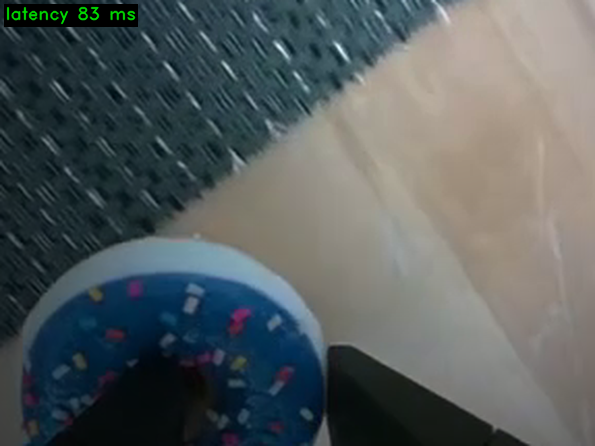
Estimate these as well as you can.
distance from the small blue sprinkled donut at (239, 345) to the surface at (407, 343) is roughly 38 mm
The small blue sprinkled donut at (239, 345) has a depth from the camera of 92 mm.
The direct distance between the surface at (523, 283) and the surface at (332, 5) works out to 56 mm.
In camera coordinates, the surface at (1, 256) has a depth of 102 mm.
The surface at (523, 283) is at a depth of 118 mm.
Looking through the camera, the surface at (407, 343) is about 118 mm away.
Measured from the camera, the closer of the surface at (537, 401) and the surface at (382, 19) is the surface at (382, 19).
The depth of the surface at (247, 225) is 107 mm.
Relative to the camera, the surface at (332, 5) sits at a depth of 99 mm.
